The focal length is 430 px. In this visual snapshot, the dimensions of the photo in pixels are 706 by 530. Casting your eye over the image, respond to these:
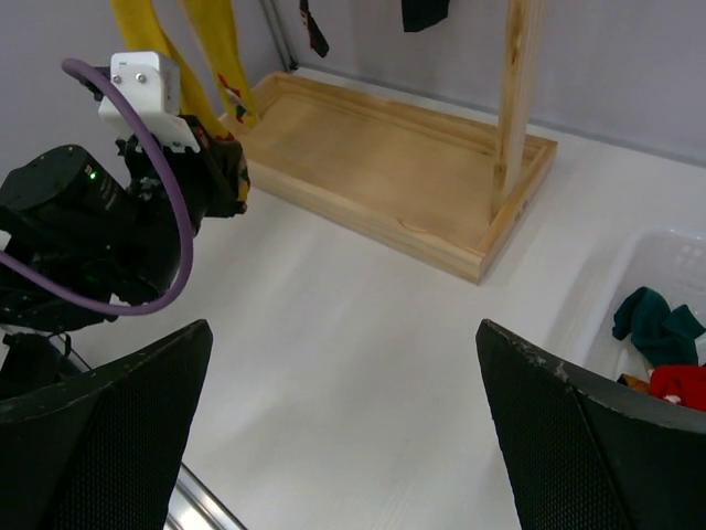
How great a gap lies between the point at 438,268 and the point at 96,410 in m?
0.530

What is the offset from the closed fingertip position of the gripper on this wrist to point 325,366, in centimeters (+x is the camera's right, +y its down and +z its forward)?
(-3.0, 10.1, 38.9)

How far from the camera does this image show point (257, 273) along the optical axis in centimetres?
64.4

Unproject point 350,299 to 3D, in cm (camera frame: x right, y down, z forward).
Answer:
(-0.4, 4.2, 58.6)

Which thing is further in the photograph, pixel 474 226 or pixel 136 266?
pixel 474 226

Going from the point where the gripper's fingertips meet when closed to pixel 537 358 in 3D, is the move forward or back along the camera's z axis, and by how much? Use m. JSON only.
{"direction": "back", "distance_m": 0.041}

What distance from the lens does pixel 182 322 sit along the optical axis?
621mm

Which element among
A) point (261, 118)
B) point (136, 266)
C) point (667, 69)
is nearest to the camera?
point (136, 266)

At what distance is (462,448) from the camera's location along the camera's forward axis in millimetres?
453

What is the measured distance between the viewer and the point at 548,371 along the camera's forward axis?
99mm

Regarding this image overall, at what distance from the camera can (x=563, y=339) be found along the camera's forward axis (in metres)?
0.499

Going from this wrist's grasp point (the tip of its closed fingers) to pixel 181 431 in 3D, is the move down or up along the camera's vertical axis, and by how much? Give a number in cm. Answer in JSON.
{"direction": "down", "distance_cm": 2.7}

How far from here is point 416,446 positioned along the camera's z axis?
46.3cm

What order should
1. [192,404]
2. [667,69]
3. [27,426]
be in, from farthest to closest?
[667,69], [192,404], [27,426]

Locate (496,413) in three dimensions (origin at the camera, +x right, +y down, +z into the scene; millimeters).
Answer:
(43, 44, 130)

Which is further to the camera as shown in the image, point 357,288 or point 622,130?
point 622,130

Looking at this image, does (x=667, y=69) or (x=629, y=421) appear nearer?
(x=629, y=421)

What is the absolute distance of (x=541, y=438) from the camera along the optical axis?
3.97 inches

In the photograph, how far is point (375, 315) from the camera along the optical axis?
0.565 m

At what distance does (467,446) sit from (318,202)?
0.392m

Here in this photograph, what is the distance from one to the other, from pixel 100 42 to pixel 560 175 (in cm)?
75.0

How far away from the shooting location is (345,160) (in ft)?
2.426

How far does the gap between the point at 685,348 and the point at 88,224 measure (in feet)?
1.646

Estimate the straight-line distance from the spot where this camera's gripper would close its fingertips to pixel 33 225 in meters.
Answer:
0.227

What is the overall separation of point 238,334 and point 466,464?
1.080 ft

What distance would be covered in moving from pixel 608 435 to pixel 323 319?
51.0 cm

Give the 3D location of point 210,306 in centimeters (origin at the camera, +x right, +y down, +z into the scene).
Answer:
(-20.7, 5.5, 62.7)
